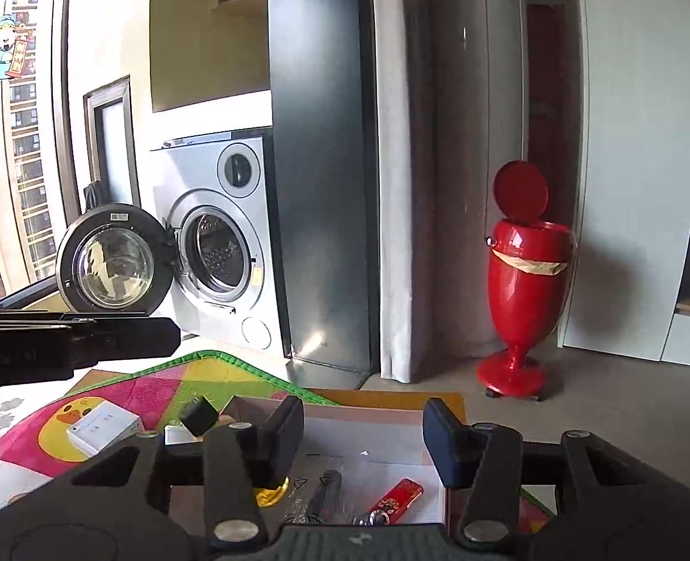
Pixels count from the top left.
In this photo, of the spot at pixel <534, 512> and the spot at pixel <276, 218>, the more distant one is the spot at pixel <276, 218>.
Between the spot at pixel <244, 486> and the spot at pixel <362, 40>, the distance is 120.5 centimetres.
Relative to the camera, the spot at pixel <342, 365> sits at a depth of 146.7 centimetres.
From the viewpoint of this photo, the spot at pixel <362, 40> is 104.4 centimetres away.
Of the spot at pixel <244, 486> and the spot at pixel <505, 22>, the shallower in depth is the spot at pixel <244, 486>.
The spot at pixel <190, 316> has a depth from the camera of 171.1 centimetres.
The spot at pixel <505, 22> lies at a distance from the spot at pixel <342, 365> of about 128.3 centimetres.
